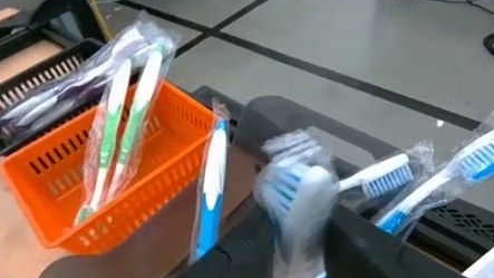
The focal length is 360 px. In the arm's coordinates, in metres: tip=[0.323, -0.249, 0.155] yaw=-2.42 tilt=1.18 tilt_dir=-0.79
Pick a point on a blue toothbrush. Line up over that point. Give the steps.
Blue toothbrush: at (294, 192)
Going straight down, the gripper lands at: (295, 213)
Offset right in the image: about 0.000 m
Offset up in the image: about -0.007 m (as if seen from straight overhead; perspective puts the point's pixel above the landing spot)
Image right, in the arm's axes = (cos(yaw), sin(yaw)) = (cos(-2.42), sin(-2.42)) = (-0.751, -0.661)
Image up, in the arm's axes = (-sin(yaw), cos(yaw)) = (0.661, -0.751)
Move = offset right * image right + offset up * image up = 0.000 * (-0.751, -0.661) + (-0.007) * (0.661, -0.751) = (-0.005, 0.005) m
Target = tip + move = (0.323, -0.249) + (-0.005, 0.005) = (0.318, -0.244) m
Distance to move = sqrt((-0.005)^2 + 0.005^2) = 0.007 m
Lined up before the move (within 0.02 m)? 0.007 < 0.02, so yes
